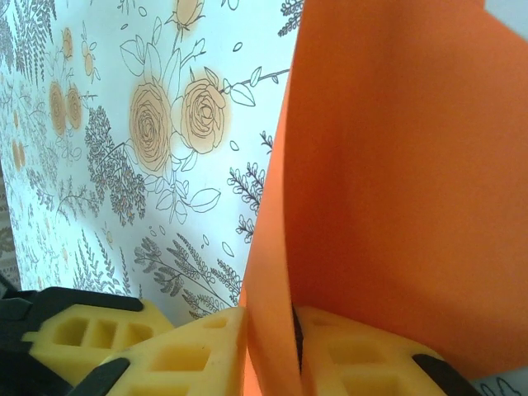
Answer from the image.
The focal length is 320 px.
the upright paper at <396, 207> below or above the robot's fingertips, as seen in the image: above
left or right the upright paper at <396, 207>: right
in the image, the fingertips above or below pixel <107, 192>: below
